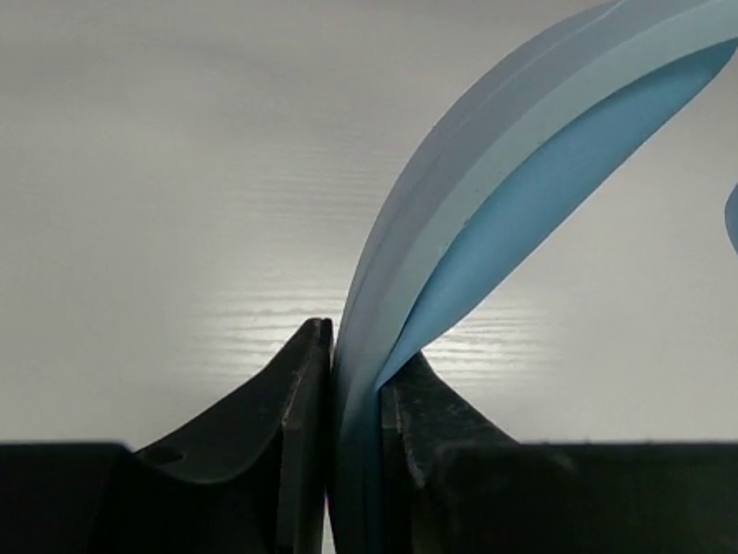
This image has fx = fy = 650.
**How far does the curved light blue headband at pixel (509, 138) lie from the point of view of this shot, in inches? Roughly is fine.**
Depth: 4 inches.

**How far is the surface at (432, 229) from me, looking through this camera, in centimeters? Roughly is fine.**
About 10 centimeters from the camera.

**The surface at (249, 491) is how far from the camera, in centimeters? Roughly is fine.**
Somewhere near 6 centimeters.

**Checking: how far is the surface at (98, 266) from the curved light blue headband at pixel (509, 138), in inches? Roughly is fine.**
Somewhere around 10 inches.

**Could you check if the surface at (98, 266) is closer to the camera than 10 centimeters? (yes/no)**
no

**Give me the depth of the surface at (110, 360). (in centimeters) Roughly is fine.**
Around 29 centimeters.

